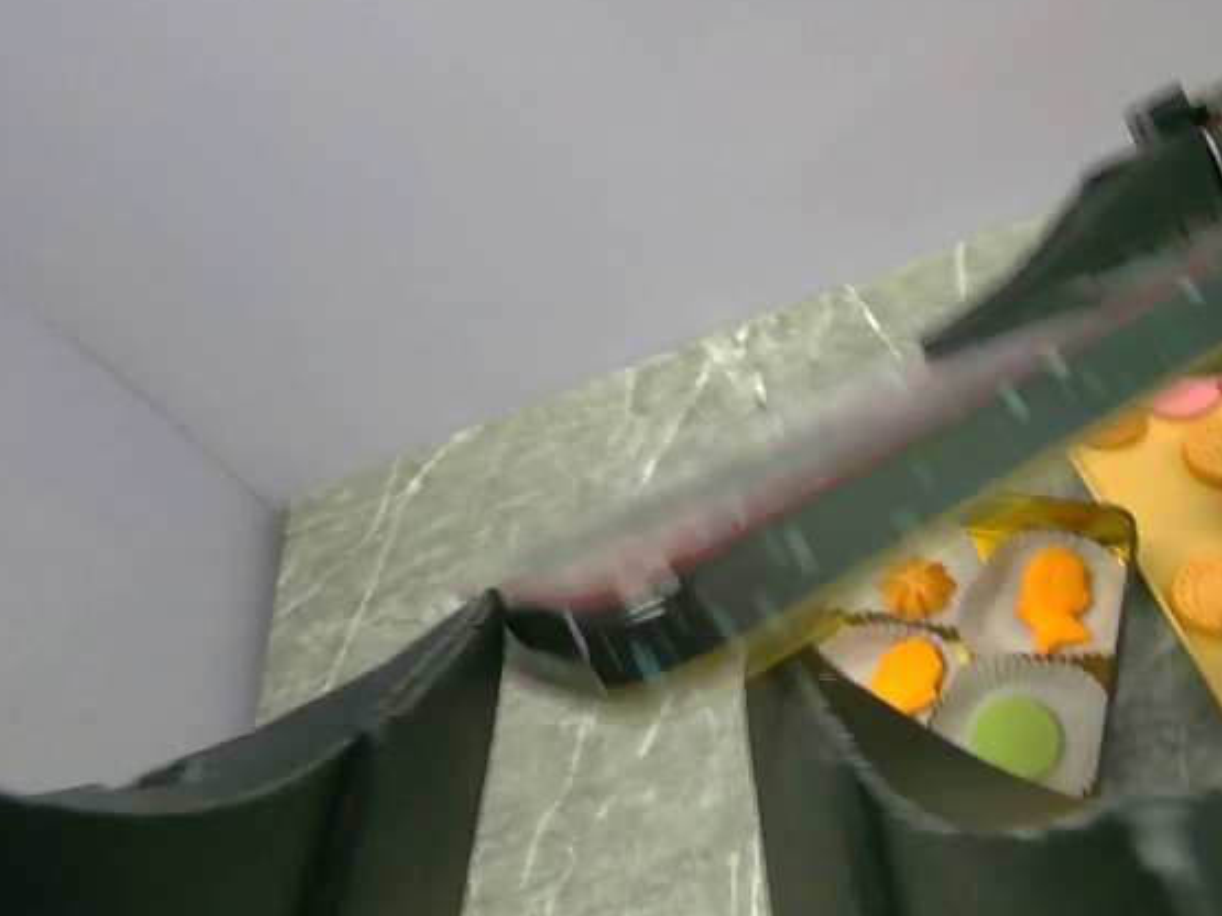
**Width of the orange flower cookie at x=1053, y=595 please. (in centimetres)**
Approx. 3.8 cm.

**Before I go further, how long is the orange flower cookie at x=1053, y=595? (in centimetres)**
Approx. 5.9 cm.

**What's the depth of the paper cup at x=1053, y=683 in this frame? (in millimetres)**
Approx. 463 mm.

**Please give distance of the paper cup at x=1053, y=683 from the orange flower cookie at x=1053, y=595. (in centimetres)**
Approx. 4.9 cm.

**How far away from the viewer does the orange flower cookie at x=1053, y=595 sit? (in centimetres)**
Approx. 47.6 cm.

